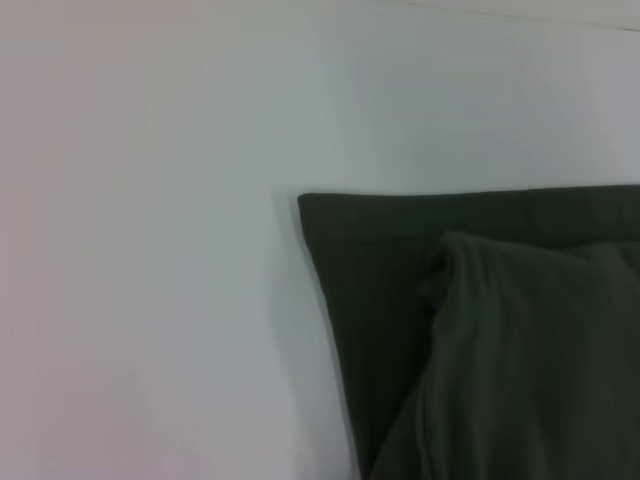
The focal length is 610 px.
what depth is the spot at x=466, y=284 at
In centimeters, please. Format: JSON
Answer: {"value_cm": 24.1}
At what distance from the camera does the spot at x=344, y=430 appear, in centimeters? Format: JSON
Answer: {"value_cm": 22.1}
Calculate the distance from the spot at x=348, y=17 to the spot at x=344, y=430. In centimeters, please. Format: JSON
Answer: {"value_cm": 19.8}
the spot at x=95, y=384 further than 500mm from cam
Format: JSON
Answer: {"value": false}
